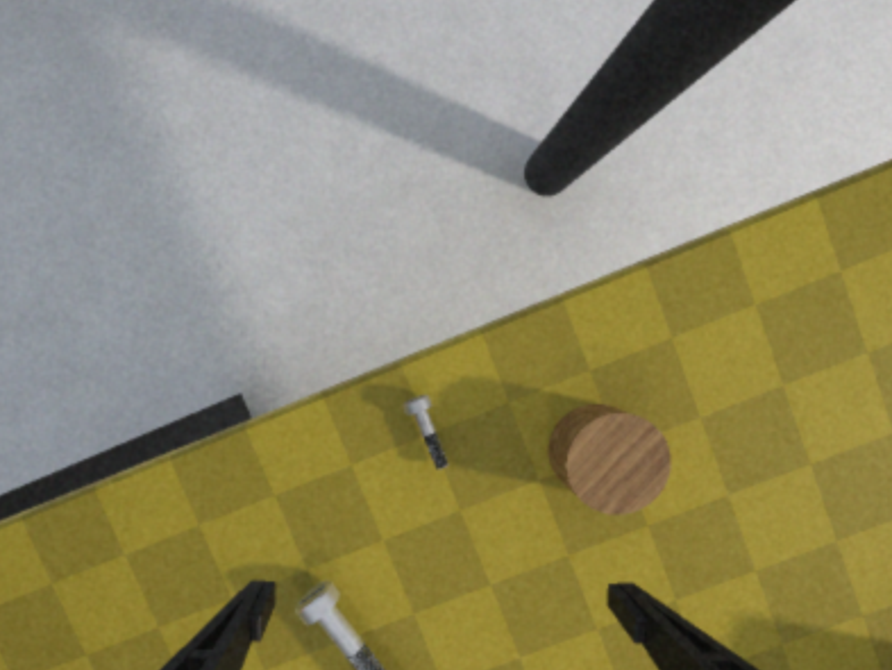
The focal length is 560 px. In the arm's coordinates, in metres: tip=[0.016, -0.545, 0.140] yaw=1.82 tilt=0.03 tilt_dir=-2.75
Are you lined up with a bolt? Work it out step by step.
Bolt: pixel (425, 428)
Where the gripper would land: (417, 457)
Error right in the image ~ 0.003 m
Error up in the image ~ 0.015 m
Image right, in the arm's axes = (cos(yaw), sin(yaw)) = (cos(1.82), sin(1.82)) = (-0.247, 0.969)
Image up, in the arm's axes = (-sin(yaw), cos(yaw)) = (-0.969, -0.247)
Move = error right * image right + error up * image up = 0.003 * (-0.247, 0.969) + 0.015 * (-0.969, -0.247) = (-0.015, -0.001) m
New position = tip + move = (0.016, -0.545) + (-0.015, -0.001) = (0.001, -0.546) m
Distance to move = sqrt((-0.015)**2 + (-0.001)**2) = 0.015 m
Lined up (within 0.02 m)? 0.015 < 0.02, so yes
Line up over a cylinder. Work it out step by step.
Cylinder: pixel (609, 457)
Where the gripper would land: (417, 457)
Error right in the image ~ 0.072 m
Error up in the image ~ 0.006 m
Image right, in the arm's axes = (cos(yaw), sin(yaw)) = (cos(1.82), sin(1.82)) = (-0.247, 0.969)
Image up, in the arm's axes = (-sin(yaw), cos(yaw)) = (-0.969, -0.247)
Move = error right * image right + error up * image up = 0.072 * (-0.247, 0.969) + 0.006 * (-0.969, -0.247) = (-0.024, 0.068) m
New position = tip + move = (0.016, -0.545) + (-0.024, 0.068) = (-0.008, -0.477) m
Distance to move = sqrt((-0.024)**2 + 0.068**2) = 0.072 m
Lined up before moving (within 0.02 m)? 0.072 >= 0.02, so no
